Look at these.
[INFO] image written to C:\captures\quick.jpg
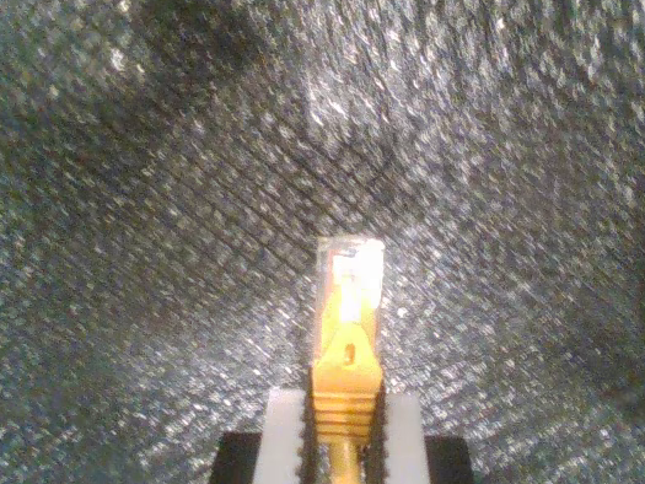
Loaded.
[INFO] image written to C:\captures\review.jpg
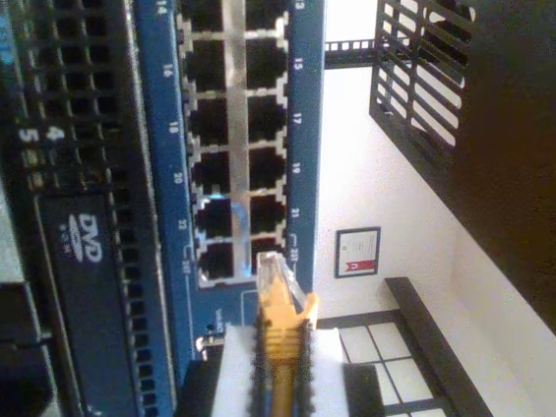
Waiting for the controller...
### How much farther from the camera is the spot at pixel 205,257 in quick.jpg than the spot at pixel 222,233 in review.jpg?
14.7 centimeters

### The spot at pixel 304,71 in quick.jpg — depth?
~30.0 centimeters

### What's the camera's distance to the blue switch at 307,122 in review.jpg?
~15.3 centimeters

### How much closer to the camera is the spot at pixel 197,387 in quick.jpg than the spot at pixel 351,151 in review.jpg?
272.8 centimeters

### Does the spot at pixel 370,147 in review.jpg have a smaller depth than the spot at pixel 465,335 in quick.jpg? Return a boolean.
False

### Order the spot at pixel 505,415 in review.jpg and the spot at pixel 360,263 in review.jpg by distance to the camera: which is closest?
The spot at pixel 505,415 in review.jpg

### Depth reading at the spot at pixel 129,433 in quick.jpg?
~32.2 centimeters

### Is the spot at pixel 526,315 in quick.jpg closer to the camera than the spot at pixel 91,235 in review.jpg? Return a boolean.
False

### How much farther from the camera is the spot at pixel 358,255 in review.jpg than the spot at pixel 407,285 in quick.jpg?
321.2 centimeters

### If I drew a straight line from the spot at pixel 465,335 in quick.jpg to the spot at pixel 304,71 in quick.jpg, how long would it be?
~13.1 centimeters

